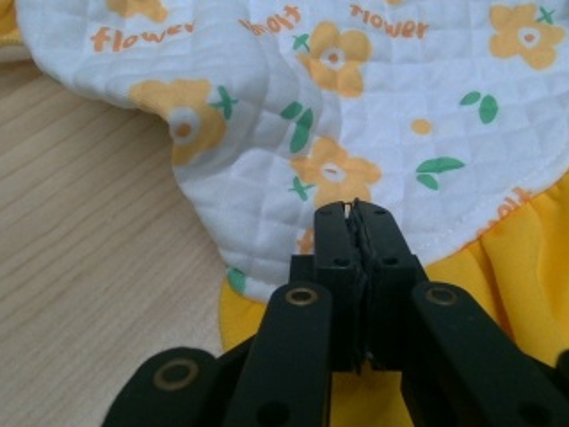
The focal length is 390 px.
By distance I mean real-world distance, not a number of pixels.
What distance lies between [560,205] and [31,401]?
0.161 metres

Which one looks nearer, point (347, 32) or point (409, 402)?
point (409, 402)

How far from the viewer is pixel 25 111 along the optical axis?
0.140 metres

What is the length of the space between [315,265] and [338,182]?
31mm

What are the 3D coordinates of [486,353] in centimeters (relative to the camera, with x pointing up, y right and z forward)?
(-2.0, 2.9, 5.3)

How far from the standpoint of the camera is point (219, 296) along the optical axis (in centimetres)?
11.1

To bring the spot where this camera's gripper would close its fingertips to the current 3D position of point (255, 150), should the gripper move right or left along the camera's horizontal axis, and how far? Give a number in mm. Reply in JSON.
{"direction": "left", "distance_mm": 25}

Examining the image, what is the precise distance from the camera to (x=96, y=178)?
12.9 centimetres

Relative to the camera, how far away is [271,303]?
0.228 ft

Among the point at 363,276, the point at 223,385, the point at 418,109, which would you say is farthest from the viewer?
the point at 418,109

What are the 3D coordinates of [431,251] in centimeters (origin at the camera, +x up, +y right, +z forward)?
(-0.9, 3.6, 9.3)

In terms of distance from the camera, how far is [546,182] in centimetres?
11.7

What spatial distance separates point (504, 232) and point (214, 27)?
101mm

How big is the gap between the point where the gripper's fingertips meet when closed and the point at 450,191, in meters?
0.037

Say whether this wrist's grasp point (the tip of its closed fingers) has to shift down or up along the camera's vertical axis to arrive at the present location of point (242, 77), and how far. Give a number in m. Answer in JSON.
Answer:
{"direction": "up", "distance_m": 0.044}

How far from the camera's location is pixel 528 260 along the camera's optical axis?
107 mm

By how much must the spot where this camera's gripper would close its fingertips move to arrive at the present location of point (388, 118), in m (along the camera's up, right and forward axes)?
(0.035, 0.014, 0.001)

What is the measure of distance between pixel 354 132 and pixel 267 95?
0.089 ft

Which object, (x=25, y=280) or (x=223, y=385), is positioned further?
(x=25, y=280)

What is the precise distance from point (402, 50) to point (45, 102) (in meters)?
0.129

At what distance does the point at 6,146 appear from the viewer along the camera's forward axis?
134 mm

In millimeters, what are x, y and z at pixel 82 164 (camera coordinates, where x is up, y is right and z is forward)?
(16, -66, 131)

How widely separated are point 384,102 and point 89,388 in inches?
4.63

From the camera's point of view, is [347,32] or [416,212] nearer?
[416,212]

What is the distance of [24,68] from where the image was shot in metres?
0.148

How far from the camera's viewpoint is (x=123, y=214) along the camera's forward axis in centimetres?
12.3

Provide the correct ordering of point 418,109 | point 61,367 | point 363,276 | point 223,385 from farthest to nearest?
point 418,109 → point 61,367 → point 363,276 → point 223,385
